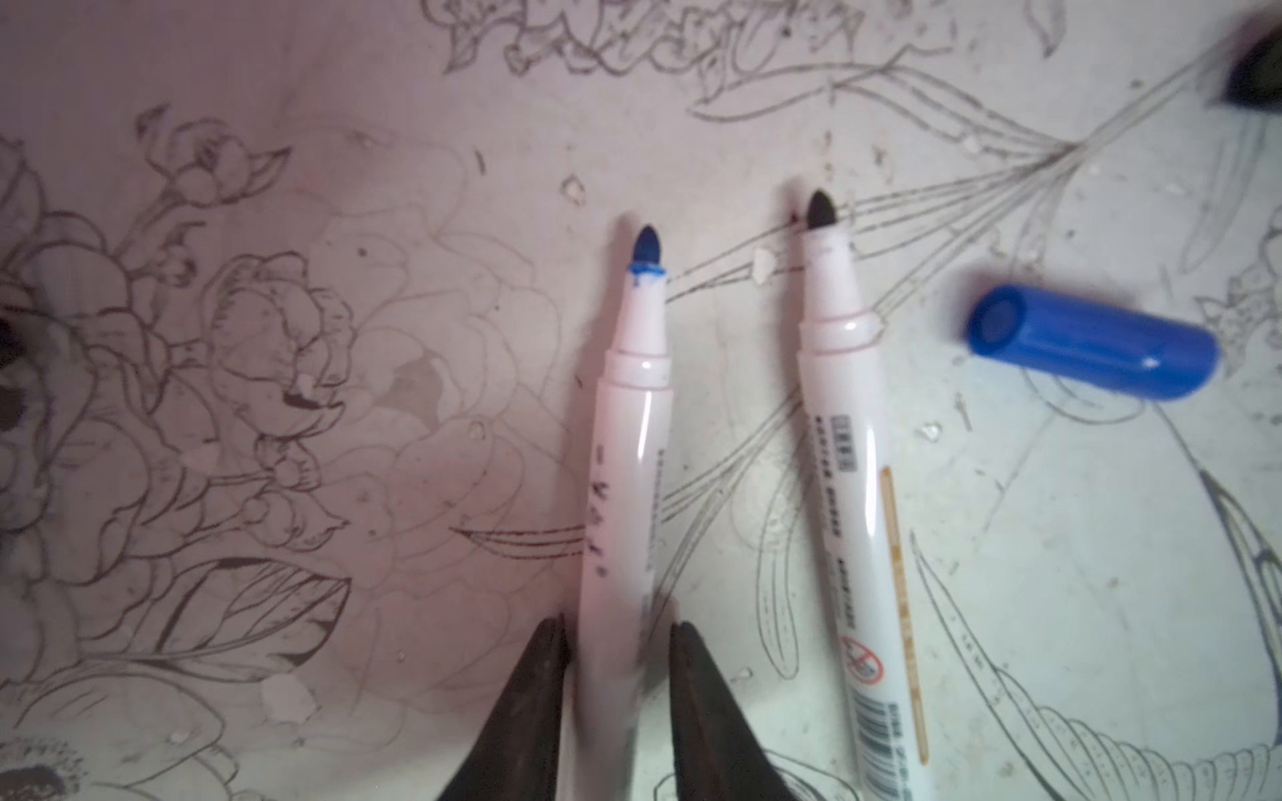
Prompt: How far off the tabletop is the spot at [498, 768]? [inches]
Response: 1.4

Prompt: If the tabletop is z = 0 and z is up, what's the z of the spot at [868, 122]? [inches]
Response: 0.0

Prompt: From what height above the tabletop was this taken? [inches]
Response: 3.3

